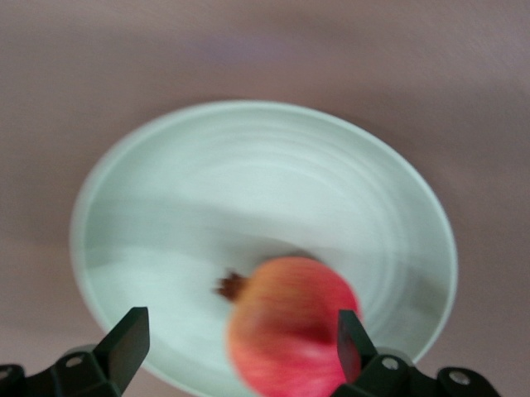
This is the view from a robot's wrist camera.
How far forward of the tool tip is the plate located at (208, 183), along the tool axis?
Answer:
Around 3.6 centimeters to go.
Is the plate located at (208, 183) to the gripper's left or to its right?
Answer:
Left.
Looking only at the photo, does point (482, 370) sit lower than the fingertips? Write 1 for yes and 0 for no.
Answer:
1.
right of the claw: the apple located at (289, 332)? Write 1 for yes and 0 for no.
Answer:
1
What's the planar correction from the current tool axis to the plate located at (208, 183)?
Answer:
Move 2.4 centimeters left and 6.6 centimeters up.
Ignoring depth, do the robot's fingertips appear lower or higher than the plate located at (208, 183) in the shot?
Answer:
In the shot, the robot's fingertips appear lower than the plate located at (208, 183).
